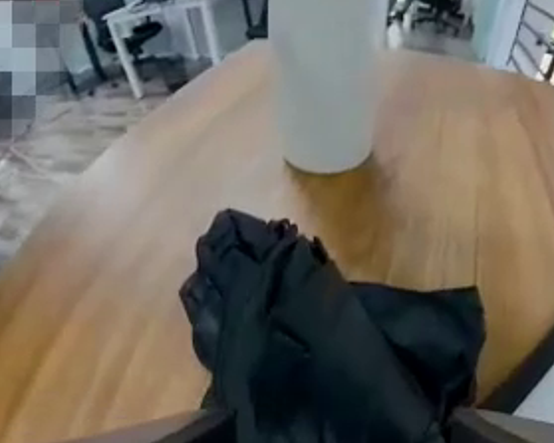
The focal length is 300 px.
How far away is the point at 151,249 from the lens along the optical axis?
0.261m

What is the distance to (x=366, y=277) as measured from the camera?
20.7cm

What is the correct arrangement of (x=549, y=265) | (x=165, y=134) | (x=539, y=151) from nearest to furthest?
(x=549, y=265)
(x=539, y=151)
(x=165, y=134)

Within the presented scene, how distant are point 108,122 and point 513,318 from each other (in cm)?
245.7

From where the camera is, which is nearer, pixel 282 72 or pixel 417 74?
pixel 282 72

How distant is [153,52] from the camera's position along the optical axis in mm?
2563

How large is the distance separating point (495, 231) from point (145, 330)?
293 millimetres

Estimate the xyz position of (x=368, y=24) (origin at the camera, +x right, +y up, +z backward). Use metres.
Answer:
(0.063, 0.155, -0.209)

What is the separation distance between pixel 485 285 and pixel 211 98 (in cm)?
41.4

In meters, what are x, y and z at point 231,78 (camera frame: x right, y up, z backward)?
(-0.077, 0.224, -0.468)

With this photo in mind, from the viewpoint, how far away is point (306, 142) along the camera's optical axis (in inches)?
10.77

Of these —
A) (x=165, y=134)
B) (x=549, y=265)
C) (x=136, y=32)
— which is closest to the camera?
(x=549, y=265)

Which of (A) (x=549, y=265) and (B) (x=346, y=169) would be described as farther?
(B) (x=346, y=169)

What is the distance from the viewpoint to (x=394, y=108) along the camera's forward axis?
0.348 meters

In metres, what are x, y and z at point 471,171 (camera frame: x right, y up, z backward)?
(0.191, 0.055, -0.260)

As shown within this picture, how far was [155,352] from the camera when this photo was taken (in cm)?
19.8

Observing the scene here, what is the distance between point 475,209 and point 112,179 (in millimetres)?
385

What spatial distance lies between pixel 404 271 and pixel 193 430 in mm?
182

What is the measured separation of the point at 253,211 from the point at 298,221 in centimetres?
4.3

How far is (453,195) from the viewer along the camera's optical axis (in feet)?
0.802

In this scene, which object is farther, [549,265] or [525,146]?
[525,146]

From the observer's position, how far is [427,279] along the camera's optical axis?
0.646 feet

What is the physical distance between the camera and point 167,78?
91.23 inches
